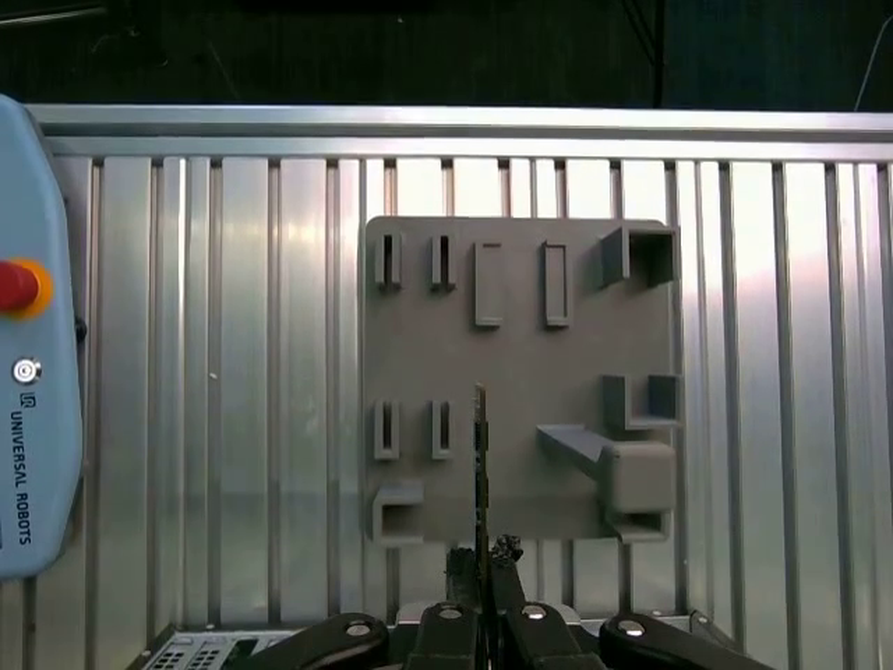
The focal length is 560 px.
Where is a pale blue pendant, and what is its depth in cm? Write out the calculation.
Pixel: (28, 349)
Endpoints: (41, 137), (41, 571)
Size in pixels = 571 - 137 = 434 px
Actual size ≈ 26.6 cm
Distance from the camera = focal length · actual size / size in pixels = 560 · 26.6 / 434 = 34.3 cm
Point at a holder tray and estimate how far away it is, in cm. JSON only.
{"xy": [516, 264], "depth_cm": 37.5}
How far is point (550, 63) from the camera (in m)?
1.243
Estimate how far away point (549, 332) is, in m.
0.374
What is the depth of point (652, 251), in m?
0.371
